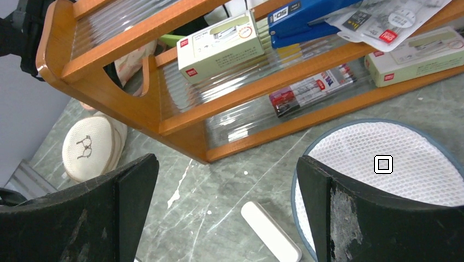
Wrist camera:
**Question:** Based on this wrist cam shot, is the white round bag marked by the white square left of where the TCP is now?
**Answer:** No.

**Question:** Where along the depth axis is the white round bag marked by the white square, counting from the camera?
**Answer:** Approximately 23.5 cm.

